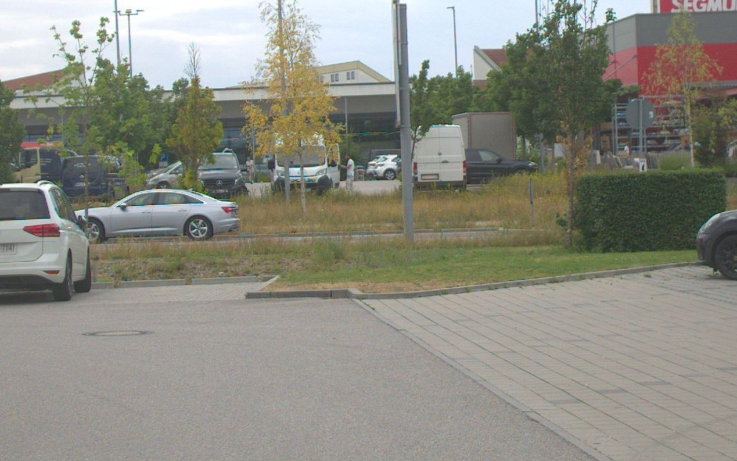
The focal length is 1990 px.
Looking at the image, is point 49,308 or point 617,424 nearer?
point 617,424

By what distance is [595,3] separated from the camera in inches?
1383

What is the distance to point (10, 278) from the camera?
26.4 metres

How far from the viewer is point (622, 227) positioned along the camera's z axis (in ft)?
115

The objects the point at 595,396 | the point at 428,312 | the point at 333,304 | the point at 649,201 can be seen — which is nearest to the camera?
the point at 595,396

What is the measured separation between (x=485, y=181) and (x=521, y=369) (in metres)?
55.2

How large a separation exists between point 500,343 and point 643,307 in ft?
14.4

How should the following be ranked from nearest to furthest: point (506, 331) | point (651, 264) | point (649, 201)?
point (506, 331)
point (651, 264)
point (649, 201)

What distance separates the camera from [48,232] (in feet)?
87.0

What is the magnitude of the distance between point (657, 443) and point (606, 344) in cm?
615

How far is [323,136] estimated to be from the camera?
6382 centimetres

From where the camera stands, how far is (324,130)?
6349 centimetres

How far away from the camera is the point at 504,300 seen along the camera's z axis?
23.1 metres

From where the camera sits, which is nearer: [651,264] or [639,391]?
[639,391]

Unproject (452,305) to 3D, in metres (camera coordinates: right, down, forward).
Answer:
(0.95, 0.84, 22.42)

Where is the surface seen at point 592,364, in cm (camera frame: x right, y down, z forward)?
(178, 105, 1585)

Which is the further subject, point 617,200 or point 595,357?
point 617,200

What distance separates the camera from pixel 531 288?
2569 cm

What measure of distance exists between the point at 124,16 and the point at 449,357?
19333 millimetres

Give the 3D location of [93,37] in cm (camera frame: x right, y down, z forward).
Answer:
(-482, -335, 3472)

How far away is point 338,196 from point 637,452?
60.1 m

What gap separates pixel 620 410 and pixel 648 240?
73.5ft

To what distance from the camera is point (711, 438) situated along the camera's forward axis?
11467 mm
